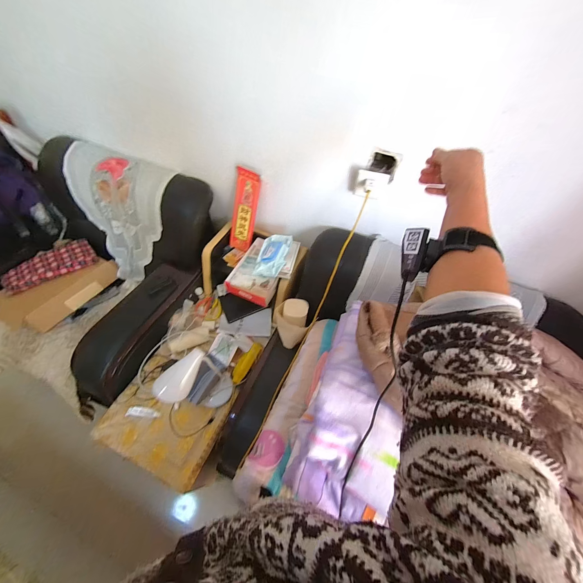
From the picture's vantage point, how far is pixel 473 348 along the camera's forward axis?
213 millimetres

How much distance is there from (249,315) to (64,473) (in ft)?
4.12

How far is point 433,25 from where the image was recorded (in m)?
0.71

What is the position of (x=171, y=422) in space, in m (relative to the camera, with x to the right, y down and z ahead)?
(-0.405, 0.442, 0.834)

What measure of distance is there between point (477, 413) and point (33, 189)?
172.0cm

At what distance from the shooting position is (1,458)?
1186mm

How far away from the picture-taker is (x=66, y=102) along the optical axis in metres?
1.14

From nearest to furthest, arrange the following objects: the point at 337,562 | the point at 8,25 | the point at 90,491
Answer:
the point at 337,562, the point at 8,25, the point at 90,491

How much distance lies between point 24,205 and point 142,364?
0.93m

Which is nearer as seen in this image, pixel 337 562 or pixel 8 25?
pixel 337 562

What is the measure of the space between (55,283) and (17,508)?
111.2 cm

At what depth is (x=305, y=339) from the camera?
32.19 inches

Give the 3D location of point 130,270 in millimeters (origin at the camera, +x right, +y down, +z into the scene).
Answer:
(-752, -96, 1154)

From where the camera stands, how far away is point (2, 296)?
100.9cm

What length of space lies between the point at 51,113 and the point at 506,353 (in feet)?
5.95

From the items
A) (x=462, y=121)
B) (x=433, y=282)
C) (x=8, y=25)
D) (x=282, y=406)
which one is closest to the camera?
(x=433, y=282)

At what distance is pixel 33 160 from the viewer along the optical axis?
113.1cm

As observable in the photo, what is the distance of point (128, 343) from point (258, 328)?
0.47 m

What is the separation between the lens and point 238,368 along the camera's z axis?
909 millimetres

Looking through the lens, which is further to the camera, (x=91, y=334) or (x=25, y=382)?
(x=25, y=382)

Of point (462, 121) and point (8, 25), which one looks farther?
point (8, 25)

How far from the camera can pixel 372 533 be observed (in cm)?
17.5

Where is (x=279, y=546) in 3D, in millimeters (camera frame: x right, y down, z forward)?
(-10, 210, 204)
